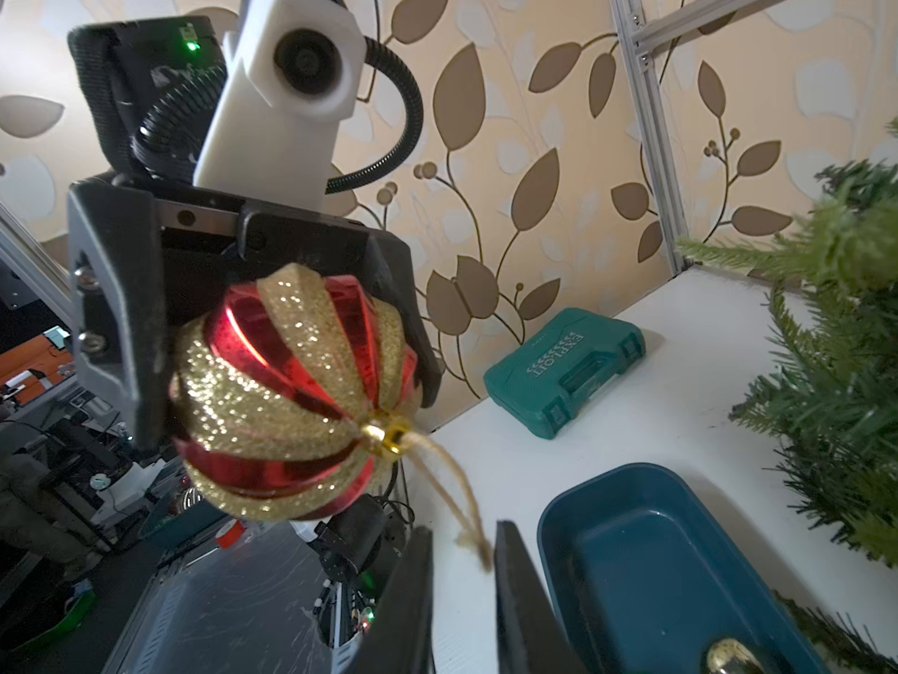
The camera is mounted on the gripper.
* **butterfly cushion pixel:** not in frame
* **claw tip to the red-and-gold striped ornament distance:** 2.1 inches
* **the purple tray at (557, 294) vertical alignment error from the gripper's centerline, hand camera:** not in view
